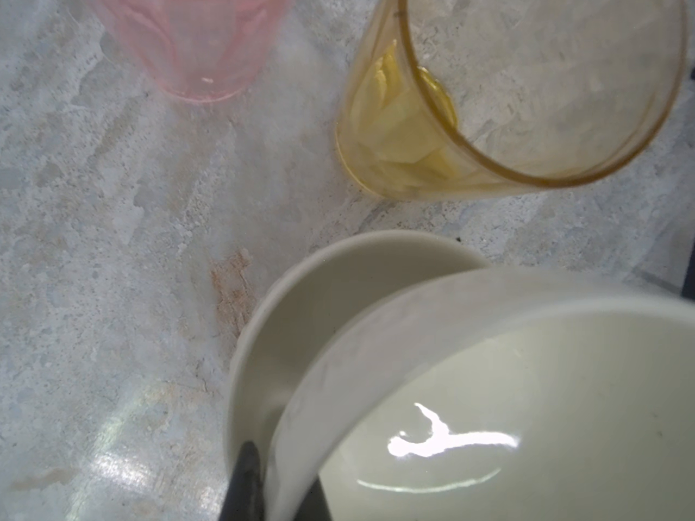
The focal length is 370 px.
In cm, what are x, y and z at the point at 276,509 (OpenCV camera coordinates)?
(-1.4, 4.3, 6.7)

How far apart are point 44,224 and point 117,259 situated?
0.114ft

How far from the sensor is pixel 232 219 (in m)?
0.165

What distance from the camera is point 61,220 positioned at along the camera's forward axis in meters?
0.140

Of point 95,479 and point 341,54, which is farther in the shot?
point 341,54

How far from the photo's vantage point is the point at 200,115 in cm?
16.0

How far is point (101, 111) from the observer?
0.477 feet

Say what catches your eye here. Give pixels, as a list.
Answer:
- pink glass tumbler (188, 25)

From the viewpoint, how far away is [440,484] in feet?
0.435

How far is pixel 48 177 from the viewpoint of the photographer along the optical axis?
13.8 cm

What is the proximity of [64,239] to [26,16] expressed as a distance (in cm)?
9.5

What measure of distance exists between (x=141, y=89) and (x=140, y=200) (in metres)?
0.048

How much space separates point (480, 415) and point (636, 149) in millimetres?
83

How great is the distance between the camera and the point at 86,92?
143mm

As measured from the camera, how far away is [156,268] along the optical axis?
0.504 feet

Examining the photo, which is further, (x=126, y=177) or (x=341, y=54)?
(x=341, y=54)

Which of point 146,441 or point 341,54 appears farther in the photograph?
point 341,54

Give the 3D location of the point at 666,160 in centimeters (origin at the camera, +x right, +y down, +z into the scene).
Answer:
(17.3, -5.3, 24.6)
